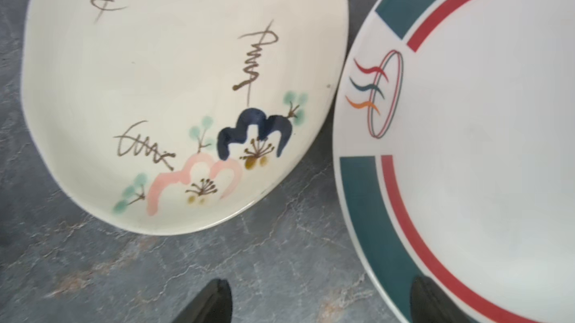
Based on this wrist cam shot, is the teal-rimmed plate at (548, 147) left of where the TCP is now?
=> No
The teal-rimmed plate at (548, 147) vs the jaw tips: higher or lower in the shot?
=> Higher
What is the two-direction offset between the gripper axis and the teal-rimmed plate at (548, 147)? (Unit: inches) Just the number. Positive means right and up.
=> [4.2, 1.1]
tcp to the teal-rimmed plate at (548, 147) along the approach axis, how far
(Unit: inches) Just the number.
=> 1.8
